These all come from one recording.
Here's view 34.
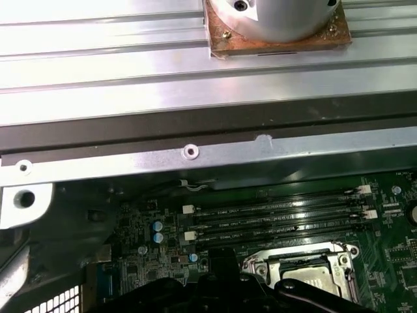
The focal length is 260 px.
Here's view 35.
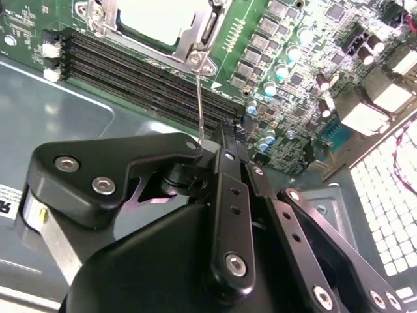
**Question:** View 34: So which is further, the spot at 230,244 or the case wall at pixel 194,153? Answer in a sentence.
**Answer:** The more distant is the spot at 230,244.

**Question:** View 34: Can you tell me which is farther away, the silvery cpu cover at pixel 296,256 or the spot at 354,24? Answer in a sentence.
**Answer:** The spot at 354,24 is more distant.

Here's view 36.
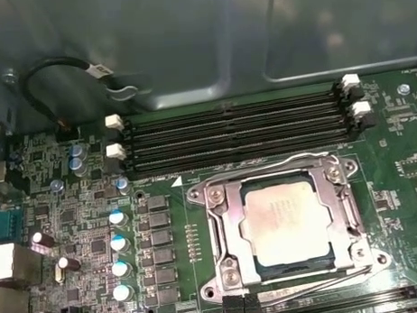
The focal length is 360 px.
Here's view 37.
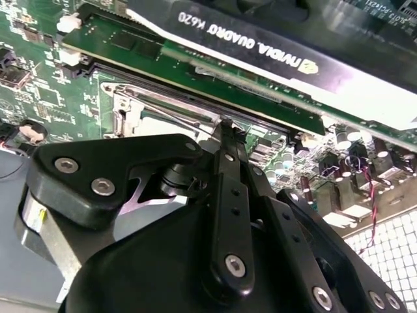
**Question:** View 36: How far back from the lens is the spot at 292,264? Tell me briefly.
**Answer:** Roughly 0.184 metres.

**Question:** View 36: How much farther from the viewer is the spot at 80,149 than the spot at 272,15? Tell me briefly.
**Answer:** 0.036 metres more distance.

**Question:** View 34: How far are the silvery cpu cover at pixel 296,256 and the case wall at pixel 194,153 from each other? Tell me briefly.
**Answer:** Approximately 0.174 metres.

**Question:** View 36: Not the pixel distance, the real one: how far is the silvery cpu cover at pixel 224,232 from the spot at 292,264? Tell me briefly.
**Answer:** Around 0.040 metres.

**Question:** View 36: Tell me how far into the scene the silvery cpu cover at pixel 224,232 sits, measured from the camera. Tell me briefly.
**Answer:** 0.196 metres from the camera.

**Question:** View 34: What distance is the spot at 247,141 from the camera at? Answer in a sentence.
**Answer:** It's roughly 0.081 metres from the lens.

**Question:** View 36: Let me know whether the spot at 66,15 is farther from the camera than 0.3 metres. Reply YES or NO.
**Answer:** NO

